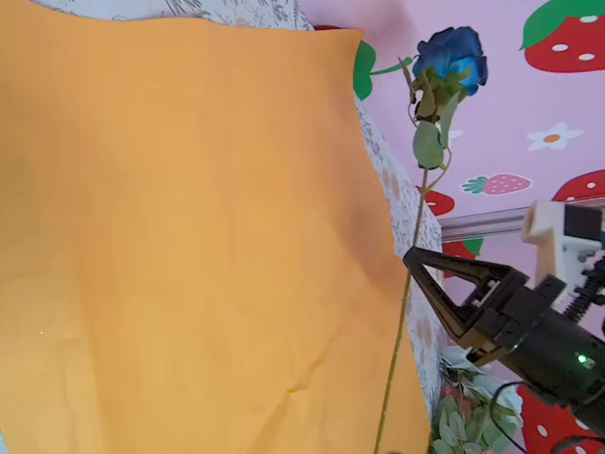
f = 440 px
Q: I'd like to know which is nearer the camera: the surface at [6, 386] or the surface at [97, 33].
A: the surface at [6, 386]
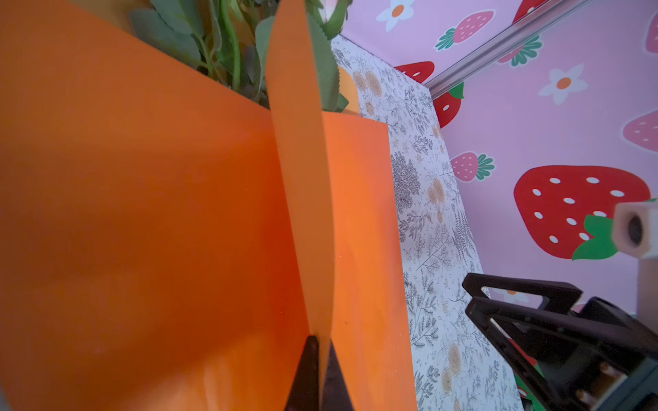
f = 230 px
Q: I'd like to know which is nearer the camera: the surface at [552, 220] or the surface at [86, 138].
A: the surface at [86, 138]
